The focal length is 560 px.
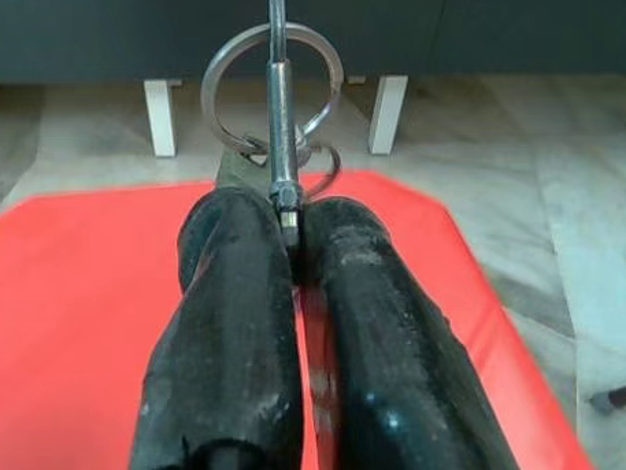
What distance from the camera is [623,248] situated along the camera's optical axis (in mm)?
950

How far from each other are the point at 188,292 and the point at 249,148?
7.0cm

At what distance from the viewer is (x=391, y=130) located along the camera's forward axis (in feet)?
3.340

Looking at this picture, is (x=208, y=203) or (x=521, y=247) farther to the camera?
(x=521, y=247)

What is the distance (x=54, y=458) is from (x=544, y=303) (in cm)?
79.4

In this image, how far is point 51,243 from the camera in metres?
0.272

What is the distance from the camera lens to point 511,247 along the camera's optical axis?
0.929 m

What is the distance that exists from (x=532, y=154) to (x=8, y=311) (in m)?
1.045

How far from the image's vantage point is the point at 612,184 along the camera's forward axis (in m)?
1.058

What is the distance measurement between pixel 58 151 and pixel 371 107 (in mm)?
644

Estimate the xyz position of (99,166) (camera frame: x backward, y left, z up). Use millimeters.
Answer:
(-977, 395, 126)

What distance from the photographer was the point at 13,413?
0.693 feet

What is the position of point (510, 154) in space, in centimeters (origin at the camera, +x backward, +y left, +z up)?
(-109.4, -38.1, 15.8)

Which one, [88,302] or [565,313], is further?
[565,313]

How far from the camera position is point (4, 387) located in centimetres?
21.8

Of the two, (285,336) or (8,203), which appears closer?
(285,336)

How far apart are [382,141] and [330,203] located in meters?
0.973

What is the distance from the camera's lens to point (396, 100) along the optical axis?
38.08 inches

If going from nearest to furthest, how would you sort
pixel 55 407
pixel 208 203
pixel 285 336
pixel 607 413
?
pixel 285 336
pixel 208 203
pixel 55 407
pixel 607 413

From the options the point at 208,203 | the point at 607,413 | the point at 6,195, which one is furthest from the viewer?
the point at 6,195

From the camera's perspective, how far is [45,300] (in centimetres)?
24.8

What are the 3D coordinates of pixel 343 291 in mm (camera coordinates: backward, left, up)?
(-68, -4, -7)
